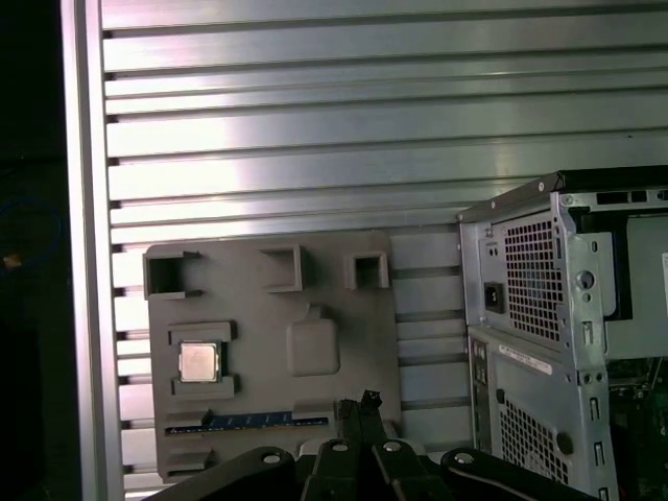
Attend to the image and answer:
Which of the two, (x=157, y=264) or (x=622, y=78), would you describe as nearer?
(x=157, y=264)

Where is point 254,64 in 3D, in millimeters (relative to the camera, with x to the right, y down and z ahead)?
(-73, -179, 384)

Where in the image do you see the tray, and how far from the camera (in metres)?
[251, 312], 0.369 metres

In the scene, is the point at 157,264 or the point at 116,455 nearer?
the point at 157,264

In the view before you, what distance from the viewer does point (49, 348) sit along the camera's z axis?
3.973 ft

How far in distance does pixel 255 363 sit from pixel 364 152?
21.5 centimetres

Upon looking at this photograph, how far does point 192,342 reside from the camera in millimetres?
355

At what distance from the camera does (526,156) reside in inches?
15.12

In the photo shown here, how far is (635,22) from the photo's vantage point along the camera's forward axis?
0.389 m

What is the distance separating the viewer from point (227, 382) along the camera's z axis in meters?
0.356

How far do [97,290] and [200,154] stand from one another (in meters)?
0.157

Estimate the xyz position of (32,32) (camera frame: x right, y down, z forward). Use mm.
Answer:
(-912, -680, 1245)

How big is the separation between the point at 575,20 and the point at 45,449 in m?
1.564

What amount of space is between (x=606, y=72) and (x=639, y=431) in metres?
0.330

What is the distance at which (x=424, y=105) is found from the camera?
1.261ft

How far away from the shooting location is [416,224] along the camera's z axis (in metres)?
0.381

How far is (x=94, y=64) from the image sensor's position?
0.380 metres

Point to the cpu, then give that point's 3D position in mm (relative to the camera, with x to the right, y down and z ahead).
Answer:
[199, 361], at (-114, 90, 354)
